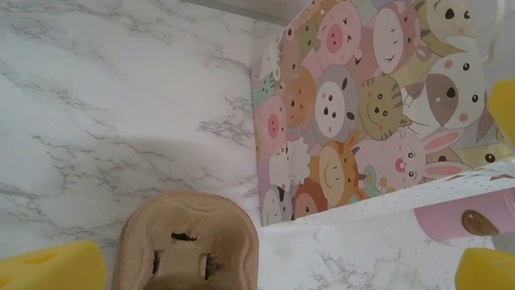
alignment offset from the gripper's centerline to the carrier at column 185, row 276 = Left 0.08 m, down 0.17 m
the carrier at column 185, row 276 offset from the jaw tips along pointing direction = 0.14 m
